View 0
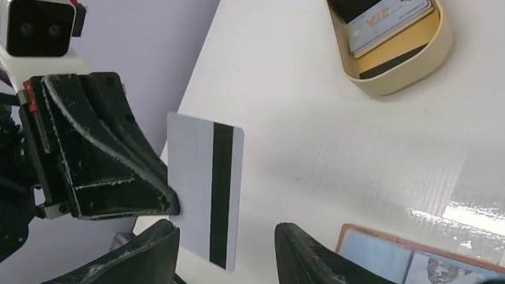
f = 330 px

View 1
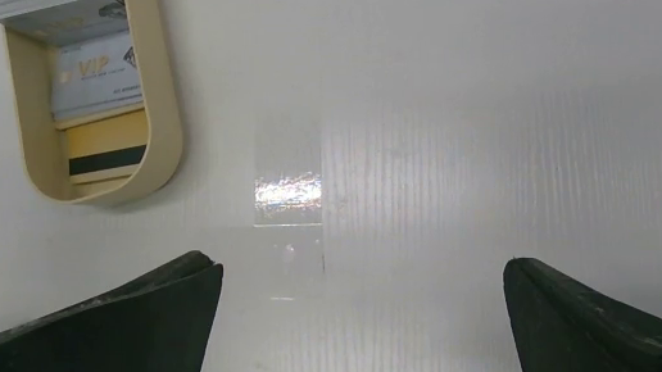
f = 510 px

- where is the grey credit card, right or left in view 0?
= right
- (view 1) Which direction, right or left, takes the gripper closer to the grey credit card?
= left
